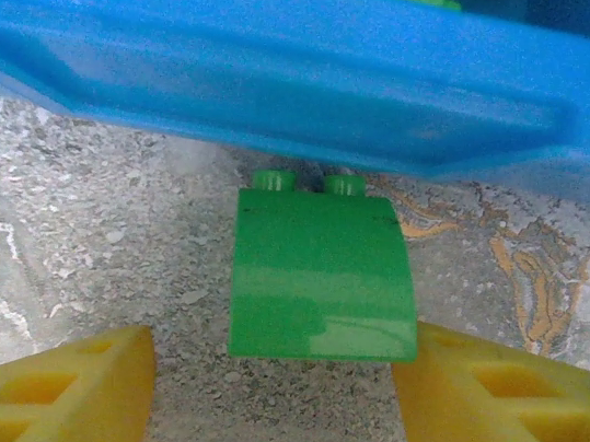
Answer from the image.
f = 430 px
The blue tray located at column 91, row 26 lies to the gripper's left.
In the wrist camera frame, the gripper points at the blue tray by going up.
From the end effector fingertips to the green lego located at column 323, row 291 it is three centimetres.
